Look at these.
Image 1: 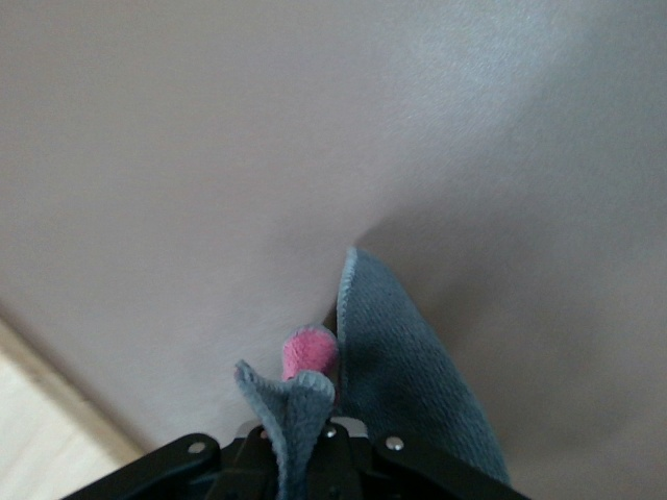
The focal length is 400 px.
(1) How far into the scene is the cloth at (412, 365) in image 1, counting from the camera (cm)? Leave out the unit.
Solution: 17.0
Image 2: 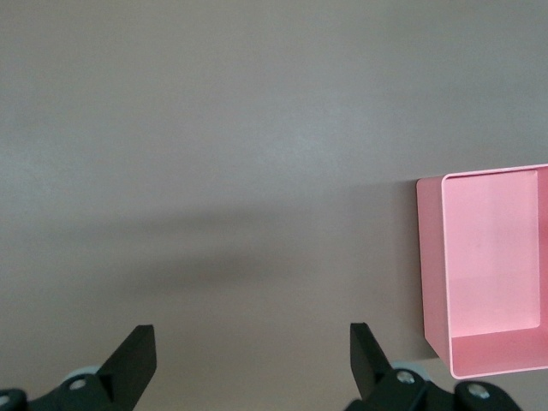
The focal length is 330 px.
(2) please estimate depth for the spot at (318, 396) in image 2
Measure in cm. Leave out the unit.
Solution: 60.5
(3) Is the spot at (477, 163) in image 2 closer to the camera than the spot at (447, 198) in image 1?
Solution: Nope.
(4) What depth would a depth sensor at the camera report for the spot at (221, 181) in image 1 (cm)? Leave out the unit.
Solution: 21.1
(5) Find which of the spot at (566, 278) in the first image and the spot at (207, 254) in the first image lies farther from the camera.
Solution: spot at (207, 254) in the first image
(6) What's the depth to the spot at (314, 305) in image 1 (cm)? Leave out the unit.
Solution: 21.1
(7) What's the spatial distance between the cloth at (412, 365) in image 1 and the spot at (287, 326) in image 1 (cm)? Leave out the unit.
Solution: 7.5
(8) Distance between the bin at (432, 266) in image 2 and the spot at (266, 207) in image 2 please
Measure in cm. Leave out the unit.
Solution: 29.1
